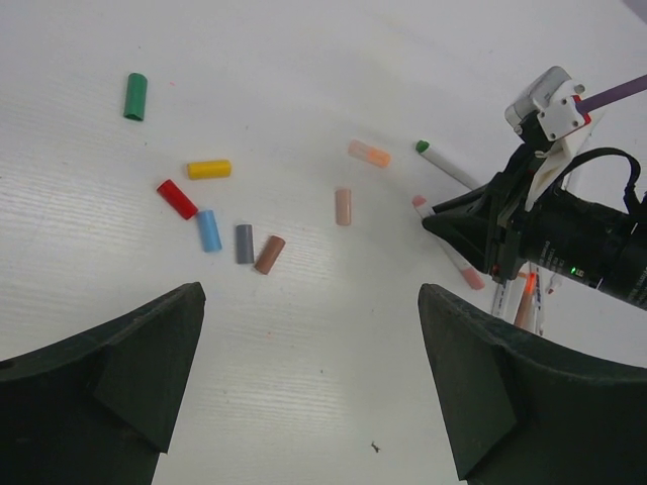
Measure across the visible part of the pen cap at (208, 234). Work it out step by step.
Physical size: about 3.1 cm
Edge pixels: (203, 210), (213, 252)
Size in pixels = sqrt((213 - 203)^2 + (252 - 210)^2) = 43 px
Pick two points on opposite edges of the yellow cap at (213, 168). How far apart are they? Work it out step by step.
Physical size: about 3.1 cm
Edge pixels: (187, 171), (231, 167)
Size in pixels = sqrt((231 - 187)^2 + (171 - 167)^2) = 44 px
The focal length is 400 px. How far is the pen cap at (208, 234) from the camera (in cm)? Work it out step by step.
Distance = focal length * physical size / size in pixels = 400 * 3.1 / 43 = 28.8 cm
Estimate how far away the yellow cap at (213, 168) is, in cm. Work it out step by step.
Distance = focal length * physical size / size in pixels = 400 * 3.1 / 44 = 28.2 cm
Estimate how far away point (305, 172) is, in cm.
33.6
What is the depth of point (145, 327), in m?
0.103
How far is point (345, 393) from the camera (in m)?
0.346
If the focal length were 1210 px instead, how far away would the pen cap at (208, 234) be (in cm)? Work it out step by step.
Distance = focal length * physical size / size in pixels = 1210 * 3.1 / 43 = 87.2 cm
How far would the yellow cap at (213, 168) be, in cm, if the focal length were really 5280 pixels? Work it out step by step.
Distance = focal length * physical size / size in pixels = 5280 * 3.1 / 44 = 372.0 cm
